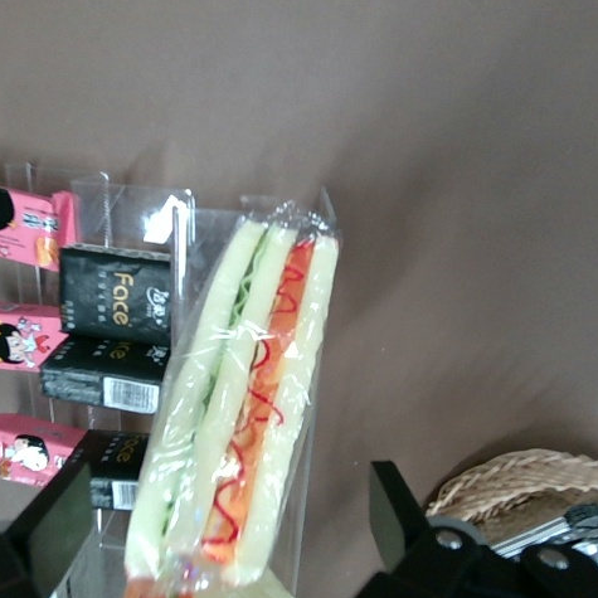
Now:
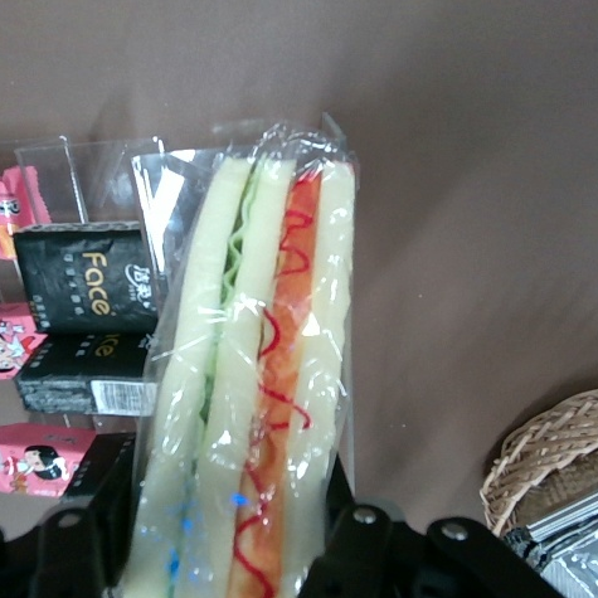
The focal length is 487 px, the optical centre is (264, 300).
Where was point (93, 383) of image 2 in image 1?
[106, 379]
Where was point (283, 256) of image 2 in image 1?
[279, 299]
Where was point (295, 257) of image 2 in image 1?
[287, 301]
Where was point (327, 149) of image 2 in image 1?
[321, 226]
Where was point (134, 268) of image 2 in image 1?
[154, 291]
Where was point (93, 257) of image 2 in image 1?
[123, 277]
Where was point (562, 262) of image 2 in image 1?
[502, 337]
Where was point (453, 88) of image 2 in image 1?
[428, 185]
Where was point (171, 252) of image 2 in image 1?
[191, 283]
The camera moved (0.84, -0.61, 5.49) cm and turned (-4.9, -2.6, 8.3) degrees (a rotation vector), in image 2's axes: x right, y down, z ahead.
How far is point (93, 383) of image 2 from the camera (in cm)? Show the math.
In image 1: (106, 379)
Lens distortion: small
With the camera's turn undone = (106, 379) rotated by (4.9, 2.6, -8.3) degrees = (141, 356)
Shift in x = 141 − 93 = 48 px
Pixels from centre = 141 − 264 = -123 px
Depth = (focal length × move right − pixels from centre × move ahead) / shift = (487 × 0.84 − (-123) × 5.49) / 48 = (409.08 − (-675.27)) / 48 = 1084.35 / 48 = 22.6 cm
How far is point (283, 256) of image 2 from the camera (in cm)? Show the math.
In image 1: (279, 299)
Lens distortion: small
With the camera's turn undone = (279, 299) rotated by (4.9, 2.6, -8.3) degrees = (298, 254)
Shift in x = 298 − 283 = 15 px
Pixels from centre = 298 − 264 = 34 px
Depth = (focal length × move right − pixels from centre × move ahead) / shift = (487 × 0.84 − 34 × 5.49) / 15 = (409.08 − 186.66) / 15 = 222.42 / 15 = 14.8 cm
